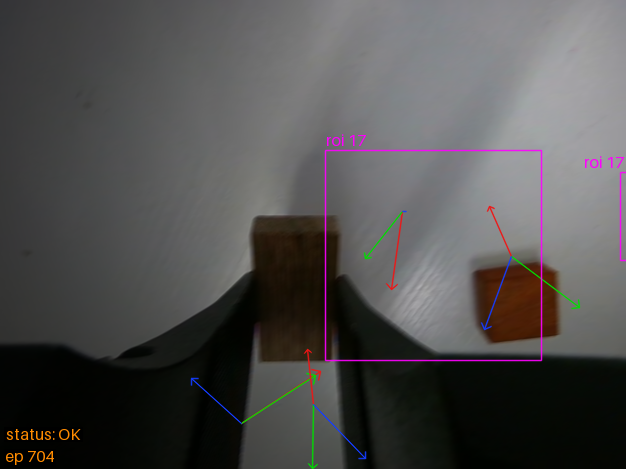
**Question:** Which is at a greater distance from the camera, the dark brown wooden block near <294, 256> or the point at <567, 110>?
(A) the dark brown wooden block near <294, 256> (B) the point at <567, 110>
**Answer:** (B) the point at <567, 110>

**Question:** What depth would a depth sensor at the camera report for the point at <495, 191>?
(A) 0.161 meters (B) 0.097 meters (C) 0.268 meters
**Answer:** (A) 0.161 meters

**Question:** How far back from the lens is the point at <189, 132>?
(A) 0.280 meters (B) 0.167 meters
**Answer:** (B) 0.167 meters

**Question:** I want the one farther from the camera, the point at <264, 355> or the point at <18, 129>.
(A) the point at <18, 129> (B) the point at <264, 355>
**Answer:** (A) the point at <18, 129>

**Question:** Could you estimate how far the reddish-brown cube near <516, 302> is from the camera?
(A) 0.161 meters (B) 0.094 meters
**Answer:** (A) 0.161 meters

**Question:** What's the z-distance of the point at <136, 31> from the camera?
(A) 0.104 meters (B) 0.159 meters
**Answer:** (B) 0.159 meters

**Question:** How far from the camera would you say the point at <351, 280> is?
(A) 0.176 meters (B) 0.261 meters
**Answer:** (A) 0.176 meters

